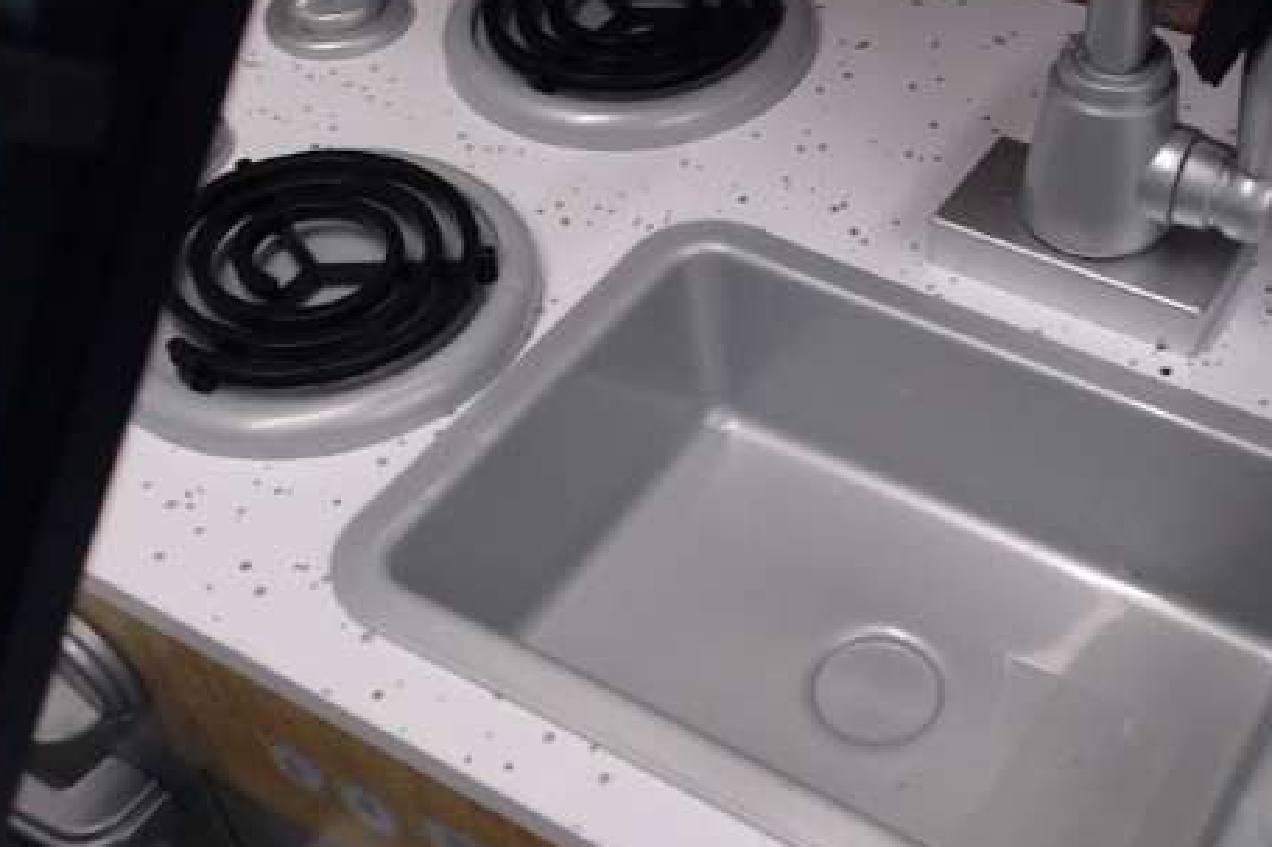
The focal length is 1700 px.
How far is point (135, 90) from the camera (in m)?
0.143
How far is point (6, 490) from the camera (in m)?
0.155
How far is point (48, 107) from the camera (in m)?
0.138
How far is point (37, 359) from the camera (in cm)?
15.0
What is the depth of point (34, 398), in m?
0.152
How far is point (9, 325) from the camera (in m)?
0.146
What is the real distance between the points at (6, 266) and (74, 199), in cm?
0.8
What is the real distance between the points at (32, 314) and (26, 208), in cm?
1.1
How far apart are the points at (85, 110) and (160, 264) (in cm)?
1.8
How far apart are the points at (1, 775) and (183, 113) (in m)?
0.074
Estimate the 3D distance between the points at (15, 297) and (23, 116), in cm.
1.7
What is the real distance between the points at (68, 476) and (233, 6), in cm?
4.8
